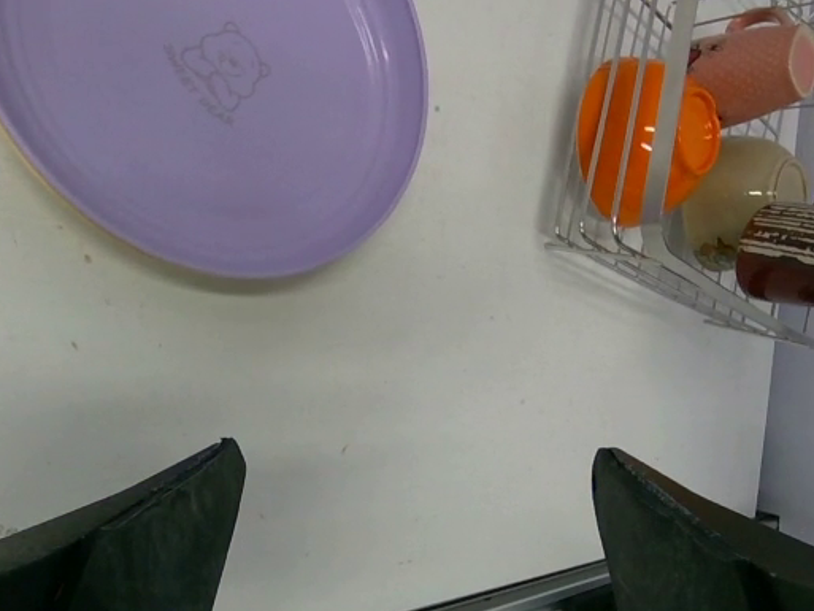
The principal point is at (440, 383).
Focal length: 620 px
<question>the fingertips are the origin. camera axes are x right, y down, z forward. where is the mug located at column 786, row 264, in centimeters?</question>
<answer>22.9, -9.4, 24.7</answer>
